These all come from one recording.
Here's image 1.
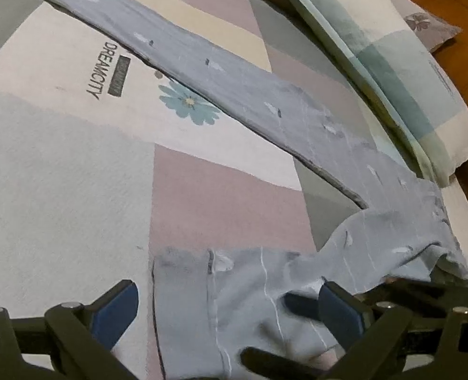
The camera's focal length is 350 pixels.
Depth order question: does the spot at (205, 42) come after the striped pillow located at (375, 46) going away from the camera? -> no
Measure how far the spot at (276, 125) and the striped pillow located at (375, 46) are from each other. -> 44.9 centimeters
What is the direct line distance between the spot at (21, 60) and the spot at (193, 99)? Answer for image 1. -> 19.3 centimeters
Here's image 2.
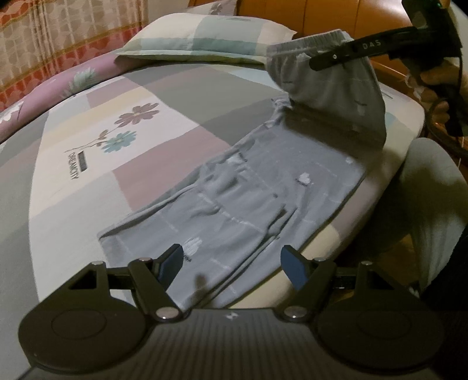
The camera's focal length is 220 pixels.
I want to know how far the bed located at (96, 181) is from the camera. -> 29.1 centimeters
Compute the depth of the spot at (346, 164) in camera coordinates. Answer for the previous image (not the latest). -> 48.7 centimeters
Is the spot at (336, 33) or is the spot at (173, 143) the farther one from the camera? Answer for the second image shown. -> the spot at (173, 143)
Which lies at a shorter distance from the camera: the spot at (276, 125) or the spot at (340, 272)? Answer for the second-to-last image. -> the spot at (340, 272)
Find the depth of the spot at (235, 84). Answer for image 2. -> 51.8 centimeters
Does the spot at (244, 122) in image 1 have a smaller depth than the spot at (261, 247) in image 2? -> no
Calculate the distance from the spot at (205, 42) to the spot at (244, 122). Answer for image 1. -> 16.4 centimeters
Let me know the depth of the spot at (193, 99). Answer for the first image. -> 38.8 centimeters
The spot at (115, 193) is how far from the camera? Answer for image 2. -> 27.2 centimeters
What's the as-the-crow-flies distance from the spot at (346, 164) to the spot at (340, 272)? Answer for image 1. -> 19.8 centimeters
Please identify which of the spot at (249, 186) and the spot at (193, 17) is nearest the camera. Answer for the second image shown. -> the spot at (249, 186)
